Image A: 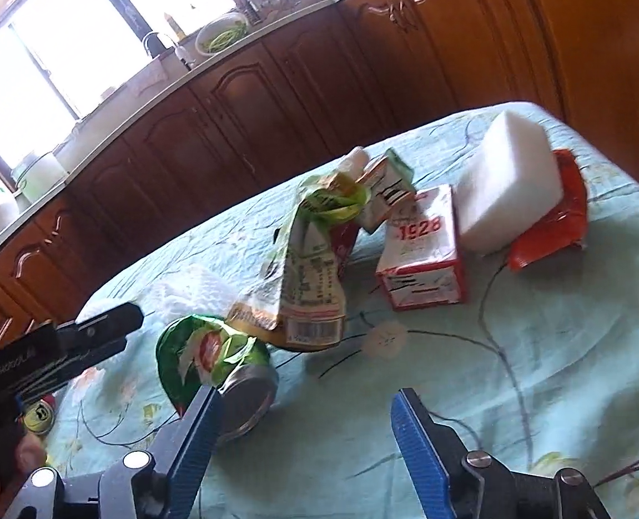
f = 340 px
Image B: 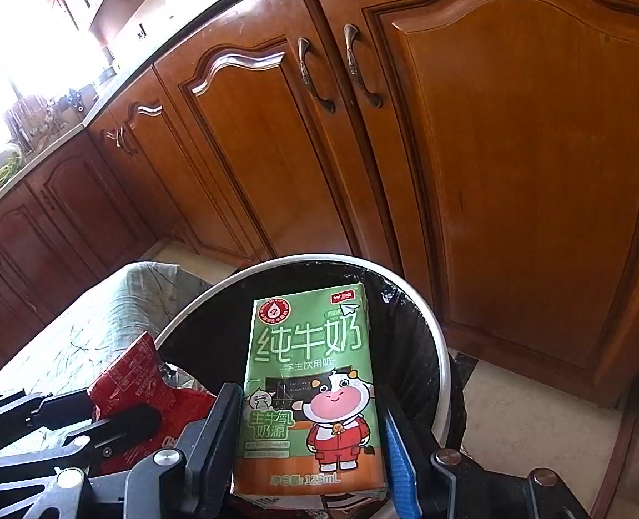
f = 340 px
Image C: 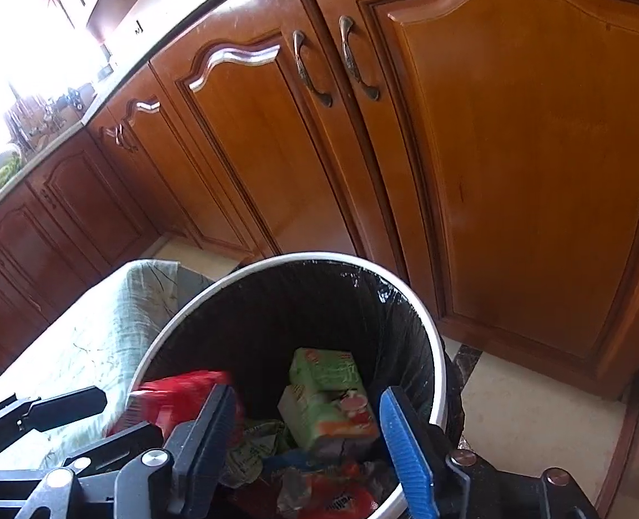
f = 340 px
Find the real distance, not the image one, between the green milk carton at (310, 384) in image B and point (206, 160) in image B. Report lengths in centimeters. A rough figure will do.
73

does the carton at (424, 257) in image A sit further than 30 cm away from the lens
No

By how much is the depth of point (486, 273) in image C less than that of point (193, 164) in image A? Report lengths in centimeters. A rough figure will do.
89

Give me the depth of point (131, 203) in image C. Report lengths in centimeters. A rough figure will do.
141

